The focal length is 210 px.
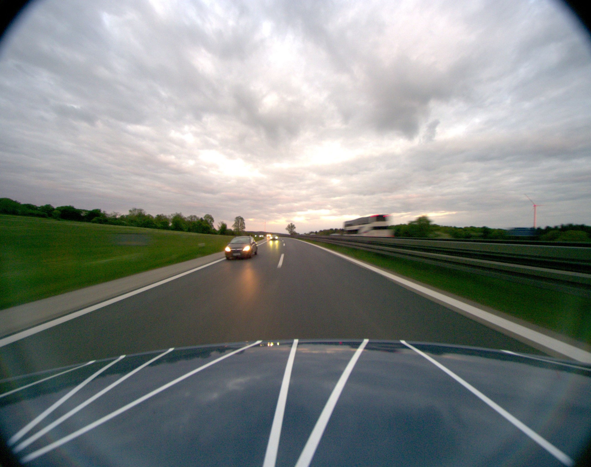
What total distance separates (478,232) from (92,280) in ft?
90.1

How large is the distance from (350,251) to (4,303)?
49.9ft

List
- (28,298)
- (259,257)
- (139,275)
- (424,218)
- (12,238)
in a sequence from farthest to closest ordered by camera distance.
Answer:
(424,218)
(12,238)
(259,257)
(139,275)
(28,298)

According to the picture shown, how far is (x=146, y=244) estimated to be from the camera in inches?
477

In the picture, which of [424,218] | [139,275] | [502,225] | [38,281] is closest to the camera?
[38,281]

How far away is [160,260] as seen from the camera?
41.9 feet

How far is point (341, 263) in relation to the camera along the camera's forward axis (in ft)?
35.0

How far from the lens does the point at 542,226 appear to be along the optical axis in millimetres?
17531

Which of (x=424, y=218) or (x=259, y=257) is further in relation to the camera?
(x=424, y=218)

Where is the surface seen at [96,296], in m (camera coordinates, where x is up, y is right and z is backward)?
(-1.78, -5.88, -6.10)

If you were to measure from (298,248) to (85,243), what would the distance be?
2439 cm

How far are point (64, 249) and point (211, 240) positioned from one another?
1046 inches

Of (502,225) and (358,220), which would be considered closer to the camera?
(502,225)

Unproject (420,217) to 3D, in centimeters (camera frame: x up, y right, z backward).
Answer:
(311, 2098, -3509)

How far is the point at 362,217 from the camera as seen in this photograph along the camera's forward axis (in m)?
32.2

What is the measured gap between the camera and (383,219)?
85.2 ft

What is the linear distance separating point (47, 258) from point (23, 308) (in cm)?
1460

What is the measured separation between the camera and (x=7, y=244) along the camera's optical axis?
1864 centimetres

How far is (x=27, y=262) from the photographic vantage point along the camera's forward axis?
13.0 metres

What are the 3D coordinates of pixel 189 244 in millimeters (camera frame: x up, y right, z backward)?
(-1419, -17452, -33758)

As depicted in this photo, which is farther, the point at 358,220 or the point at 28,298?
the point at 358,220

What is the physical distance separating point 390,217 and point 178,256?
23352 mm

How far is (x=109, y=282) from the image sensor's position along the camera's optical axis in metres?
7.88
